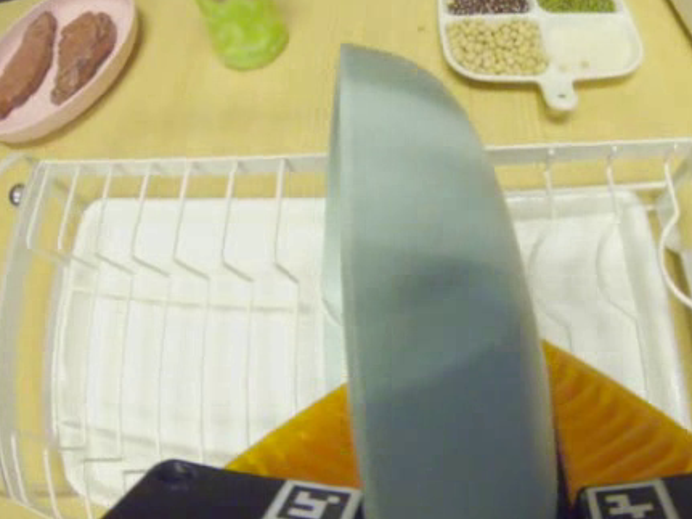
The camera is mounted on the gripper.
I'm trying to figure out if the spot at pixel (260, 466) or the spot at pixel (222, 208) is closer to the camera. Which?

spot at pixel (260, 466)

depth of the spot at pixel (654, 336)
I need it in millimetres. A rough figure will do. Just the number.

268

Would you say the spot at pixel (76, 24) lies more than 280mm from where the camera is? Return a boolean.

True

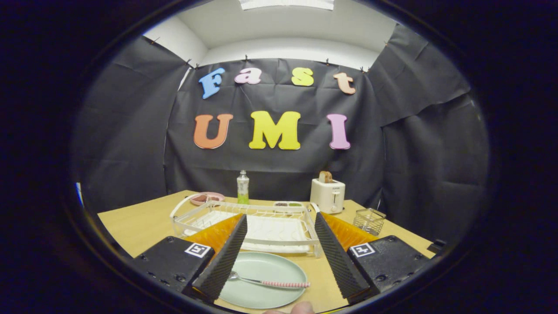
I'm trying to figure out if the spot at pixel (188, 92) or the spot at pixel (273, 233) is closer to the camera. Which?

spot at pixel (273, 233)

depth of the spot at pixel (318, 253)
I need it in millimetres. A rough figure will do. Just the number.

264

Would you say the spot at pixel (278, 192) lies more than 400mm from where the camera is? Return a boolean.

True

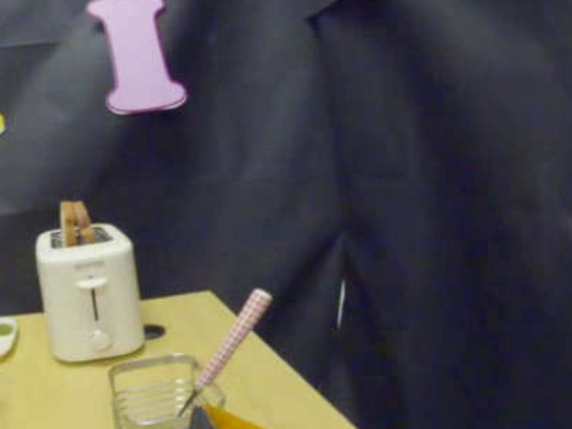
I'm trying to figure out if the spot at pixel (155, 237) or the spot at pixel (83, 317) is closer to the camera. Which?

spot at pixel (83, 317)

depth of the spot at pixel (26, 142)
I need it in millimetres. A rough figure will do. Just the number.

759

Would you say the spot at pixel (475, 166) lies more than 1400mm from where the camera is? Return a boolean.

False

